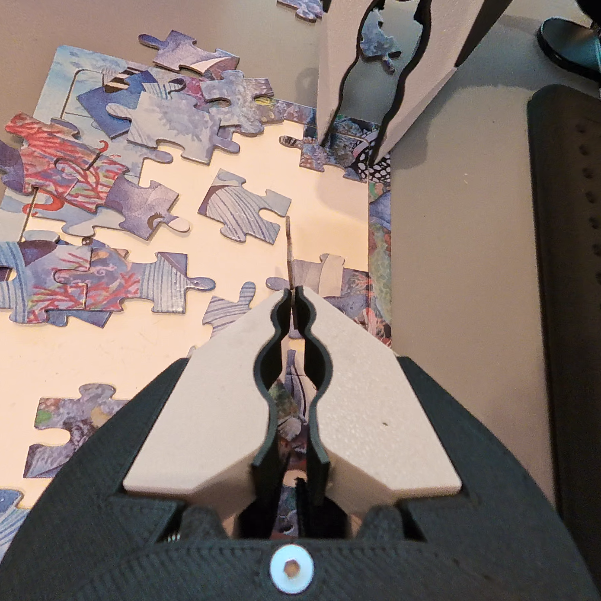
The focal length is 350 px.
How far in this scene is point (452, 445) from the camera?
6.9cm

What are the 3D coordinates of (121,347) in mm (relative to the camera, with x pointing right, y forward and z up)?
(-90, 171, -25)

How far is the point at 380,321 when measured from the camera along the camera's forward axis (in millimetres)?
210

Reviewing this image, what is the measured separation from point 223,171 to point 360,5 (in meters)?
0.11

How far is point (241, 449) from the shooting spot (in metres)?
0.07

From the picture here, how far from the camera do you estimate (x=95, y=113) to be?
0.695 feet

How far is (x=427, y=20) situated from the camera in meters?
0.20

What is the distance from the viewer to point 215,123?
229 millimetres

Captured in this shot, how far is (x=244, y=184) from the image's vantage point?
0.726 ft

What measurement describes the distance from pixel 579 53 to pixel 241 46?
1.032 ft

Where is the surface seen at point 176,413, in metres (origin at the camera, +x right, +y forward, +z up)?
(-0.028, 0.076, -0.026)

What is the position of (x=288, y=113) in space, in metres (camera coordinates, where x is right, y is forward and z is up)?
(-0.009, 0.248, 0.125)

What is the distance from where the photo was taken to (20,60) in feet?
0.70

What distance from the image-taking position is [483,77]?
313 millimetres

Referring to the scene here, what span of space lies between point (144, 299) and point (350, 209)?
5.43 inches

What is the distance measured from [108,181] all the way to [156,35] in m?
0.12
